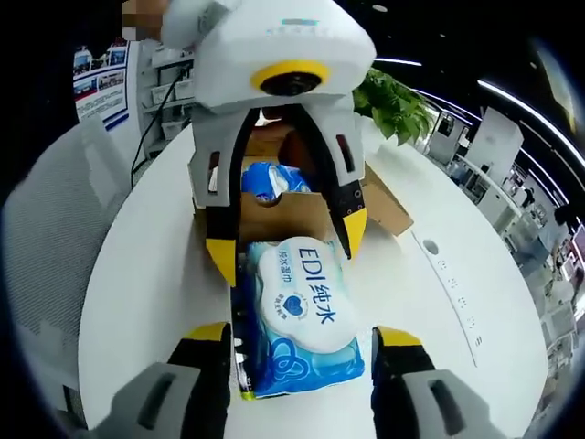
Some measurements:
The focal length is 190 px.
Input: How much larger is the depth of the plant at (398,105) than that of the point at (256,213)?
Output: About 22.6 centimetres
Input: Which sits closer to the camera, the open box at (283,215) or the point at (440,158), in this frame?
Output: The open box at (283,215)
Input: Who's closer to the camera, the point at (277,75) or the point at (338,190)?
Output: The point at (277,75)
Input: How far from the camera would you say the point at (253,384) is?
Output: About 13.4 centimetres
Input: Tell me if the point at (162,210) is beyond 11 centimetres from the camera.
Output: Yes
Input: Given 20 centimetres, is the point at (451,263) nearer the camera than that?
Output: No
